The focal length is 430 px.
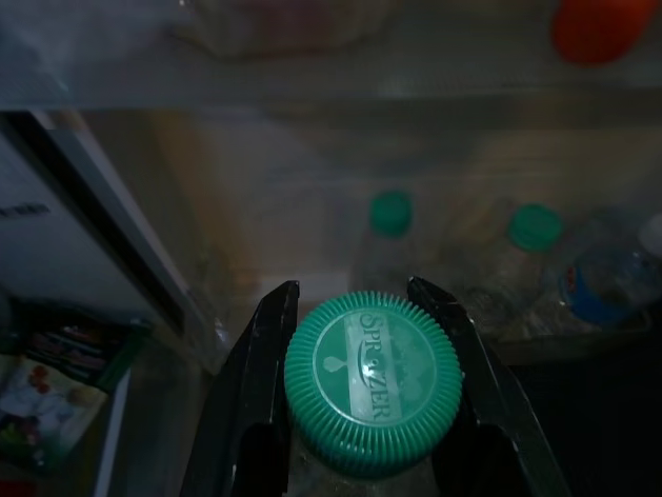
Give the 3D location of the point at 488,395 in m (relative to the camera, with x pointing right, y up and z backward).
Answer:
(0.026, -0.024, -0.071)

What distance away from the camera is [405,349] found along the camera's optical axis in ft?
0.23

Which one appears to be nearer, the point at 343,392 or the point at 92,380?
the point at 343,392

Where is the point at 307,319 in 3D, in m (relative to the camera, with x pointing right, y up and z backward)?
(-0.004, -0.013, -0.076)

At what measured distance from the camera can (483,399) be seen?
0.07m

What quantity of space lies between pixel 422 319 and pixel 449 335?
0.038 ft

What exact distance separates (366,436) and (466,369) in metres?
0.02

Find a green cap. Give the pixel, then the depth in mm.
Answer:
[372,382], 68 mm

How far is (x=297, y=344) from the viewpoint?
7.4 centimetres

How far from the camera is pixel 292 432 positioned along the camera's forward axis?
77 mm

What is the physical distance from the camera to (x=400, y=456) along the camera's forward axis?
64 millimetres

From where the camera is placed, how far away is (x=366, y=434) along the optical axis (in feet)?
0.21

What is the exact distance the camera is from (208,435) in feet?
0.22

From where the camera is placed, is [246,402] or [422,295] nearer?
[246,402]

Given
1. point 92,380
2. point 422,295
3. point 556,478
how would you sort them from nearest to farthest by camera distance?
point 556,478
point 422,295
point 92,380

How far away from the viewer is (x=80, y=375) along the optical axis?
1.625ft
